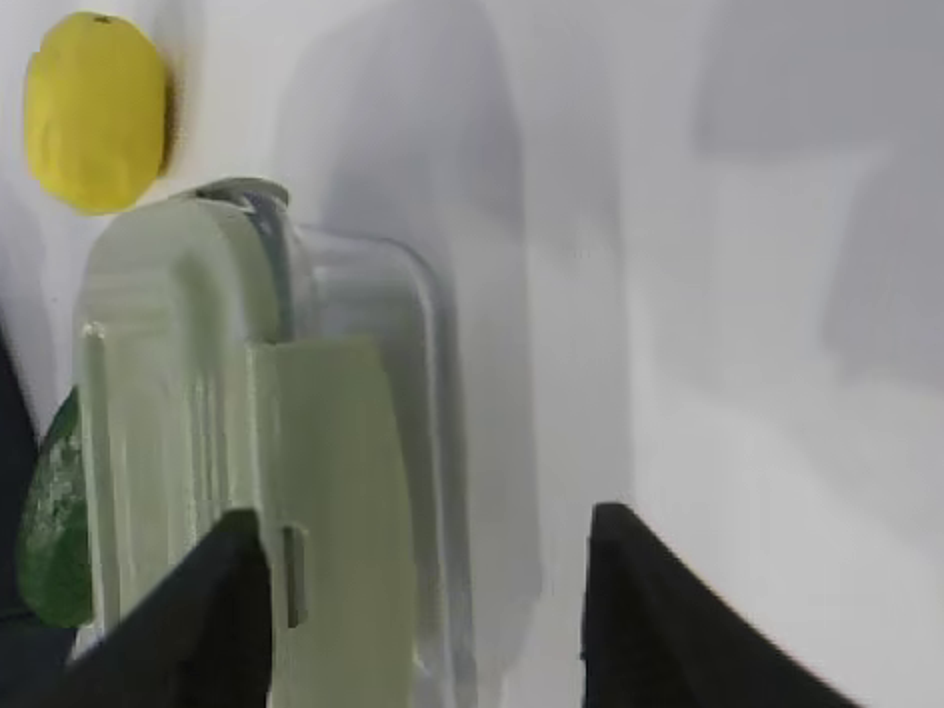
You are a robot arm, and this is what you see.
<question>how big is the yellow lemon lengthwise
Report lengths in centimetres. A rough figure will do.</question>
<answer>6</answer>
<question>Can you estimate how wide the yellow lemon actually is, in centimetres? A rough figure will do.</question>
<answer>4</answer>
